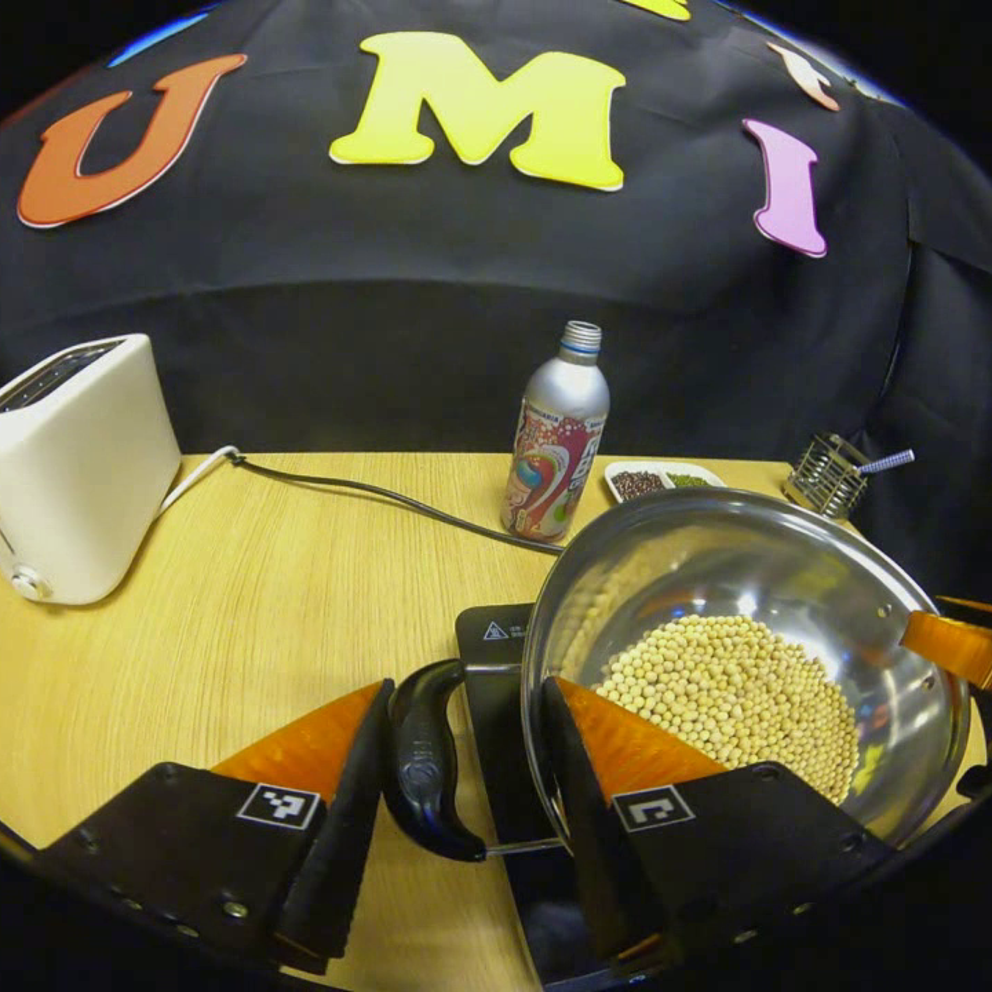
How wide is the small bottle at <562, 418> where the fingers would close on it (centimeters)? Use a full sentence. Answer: The small bottle at <562, 418> has a width of 5.5 centimeters.
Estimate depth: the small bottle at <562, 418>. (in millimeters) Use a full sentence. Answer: From where the picture was taken, the small bottle at <562, 418> is about 268 millimeters away.
